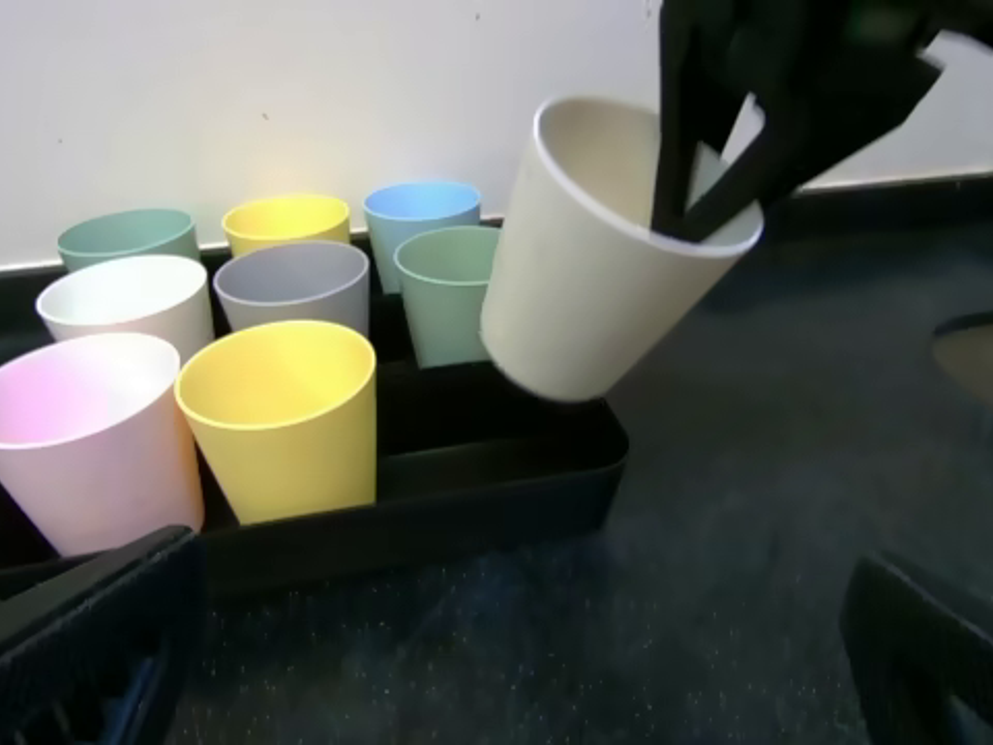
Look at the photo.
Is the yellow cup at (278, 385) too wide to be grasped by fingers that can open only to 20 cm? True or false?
False.

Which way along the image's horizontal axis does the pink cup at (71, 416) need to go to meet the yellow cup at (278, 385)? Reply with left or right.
right

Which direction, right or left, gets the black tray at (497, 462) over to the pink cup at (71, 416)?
left

